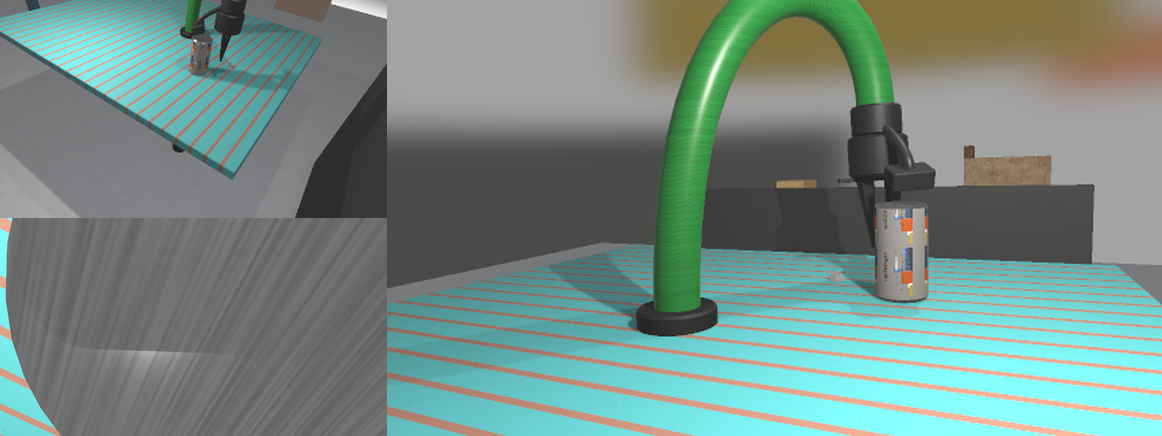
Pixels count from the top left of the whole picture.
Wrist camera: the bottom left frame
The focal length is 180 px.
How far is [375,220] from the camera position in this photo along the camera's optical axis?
1.6 centimetres

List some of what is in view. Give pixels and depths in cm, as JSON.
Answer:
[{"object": "can", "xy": [202, 325], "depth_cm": 2.0}]

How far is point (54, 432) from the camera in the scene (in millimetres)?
195

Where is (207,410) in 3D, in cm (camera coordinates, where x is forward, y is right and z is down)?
(2.4, 0.2, 1.1)

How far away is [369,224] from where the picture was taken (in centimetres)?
1.7

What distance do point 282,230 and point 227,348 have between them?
0.042ft

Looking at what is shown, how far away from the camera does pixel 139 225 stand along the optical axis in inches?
0.70

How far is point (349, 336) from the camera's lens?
0.020 m

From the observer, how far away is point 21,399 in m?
0.183

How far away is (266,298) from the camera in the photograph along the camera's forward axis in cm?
1.9

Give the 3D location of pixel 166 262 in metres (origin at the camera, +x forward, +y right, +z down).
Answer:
(0.019, -0.003, -0.007)

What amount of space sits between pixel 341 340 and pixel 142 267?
0.074ft

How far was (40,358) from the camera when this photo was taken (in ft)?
0.075
